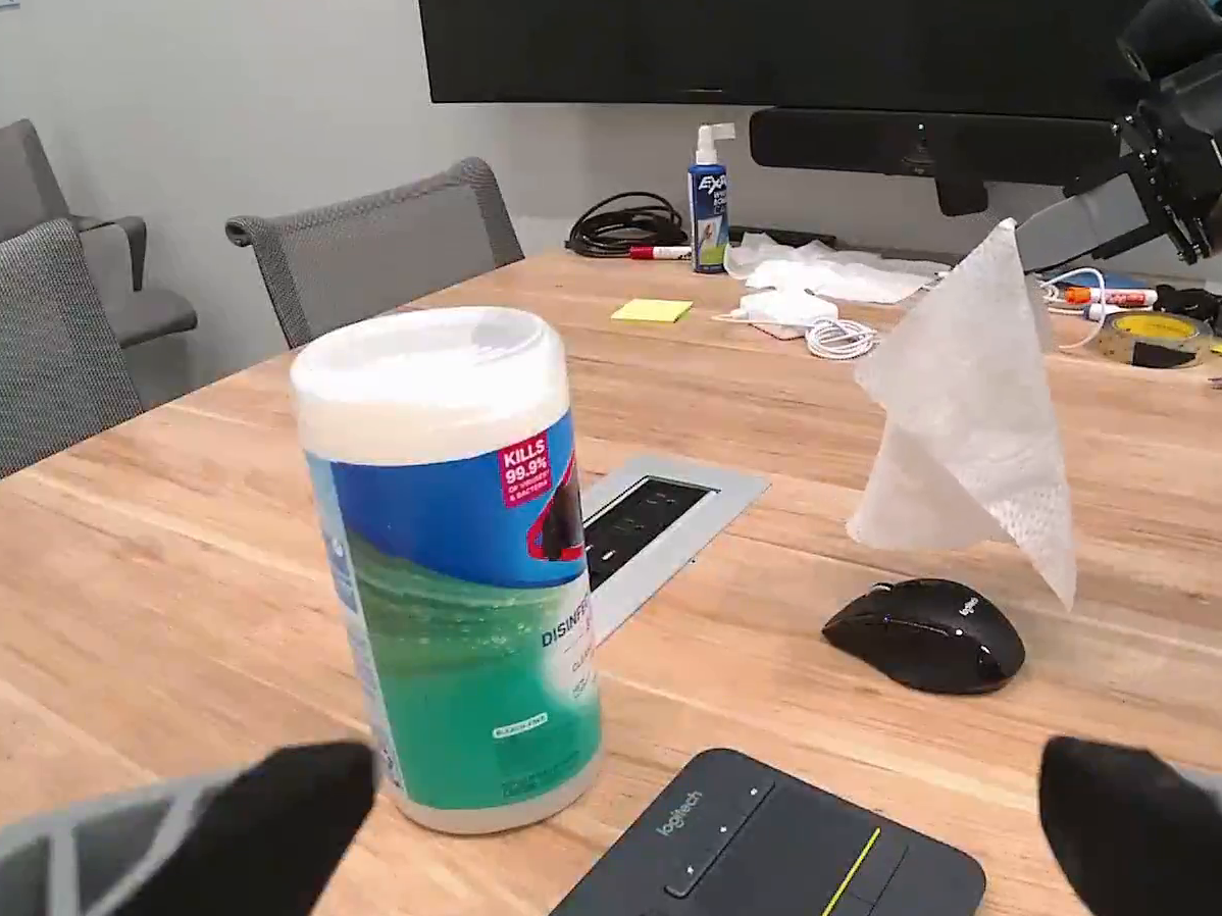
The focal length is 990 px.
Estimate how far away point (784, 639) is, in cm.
56.5
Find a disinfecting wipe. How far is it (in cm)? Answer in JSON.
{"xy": [437, 433], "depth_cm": 34.9}
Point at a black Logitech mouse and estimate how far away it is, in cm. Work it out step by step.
Position in the image: (934, 637)
Edges: (863, 594), (1009, 678)
Span in the image = sqrt((1009 - 863)^2 + (678 - 594)^2) = 168 px
Physical span: about 8.9 cm
Depth = focal length * physical span / span in the image = 990 * 8.9 / 168 = 52.4 cm
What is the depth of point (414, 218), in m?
1.31
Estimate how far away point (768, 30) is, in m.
1.24
